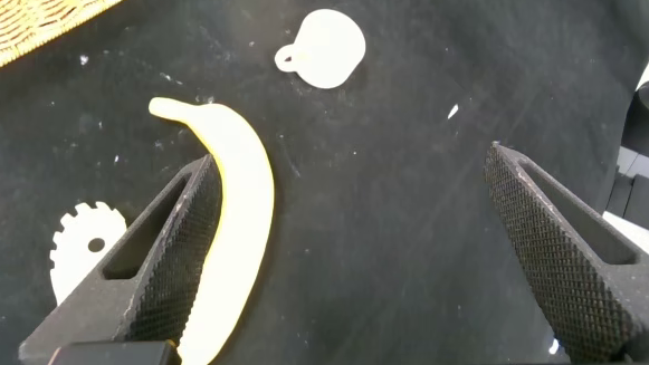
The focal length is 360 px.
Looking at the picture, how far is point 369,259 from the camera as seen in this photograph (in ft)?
0.92

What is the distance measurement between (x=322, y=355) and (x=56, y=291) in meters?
0.17

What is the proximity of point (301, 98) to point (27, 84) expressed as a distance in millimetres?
192

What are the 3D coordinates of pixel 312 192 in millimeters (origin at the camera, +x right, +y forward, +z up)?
(-10, 282, -8)

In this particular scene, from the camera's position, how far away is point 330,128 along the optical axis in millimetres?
305

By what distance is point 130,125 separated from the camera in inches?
9.90

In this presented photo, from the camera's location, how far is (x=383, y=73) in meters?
0.34

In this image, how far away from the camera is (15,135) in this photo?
225 millimetres

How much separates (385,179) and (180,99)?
17.6cm

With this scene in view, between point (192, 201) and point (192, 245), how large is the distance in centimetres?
1.1

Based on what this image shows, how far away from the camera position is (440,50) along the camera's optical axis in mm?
379

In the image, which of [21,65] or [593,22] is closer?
[21,65]

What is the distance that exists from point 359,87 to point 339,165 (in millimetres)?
82

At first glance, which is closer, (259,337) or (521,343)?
(259,337)

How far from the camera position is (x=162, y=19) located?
0.28 metres

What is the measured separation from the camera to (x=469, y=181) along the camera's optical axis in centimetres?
34.0

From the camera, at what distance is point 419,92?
35.2cm

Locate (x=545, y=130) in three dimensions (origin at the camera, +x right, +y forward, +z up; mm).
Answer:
(246, 398, 58)

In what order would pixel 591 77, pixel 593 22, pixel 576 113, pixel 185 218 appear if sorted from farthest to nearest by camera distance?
pixel 593 22 → pixel 591 77 → pixel 576 113 → pixel 185 218

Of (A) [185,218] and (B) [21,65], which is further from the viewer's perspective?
(B) [21,65]

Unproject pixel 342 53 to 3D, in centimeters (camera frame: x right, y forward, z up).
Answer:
(1.4, 28.8, 10.4)

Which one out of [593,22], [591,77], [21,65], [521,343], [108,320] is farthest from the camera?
[593,22]

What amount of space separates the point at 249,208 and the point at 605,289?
19.6cm
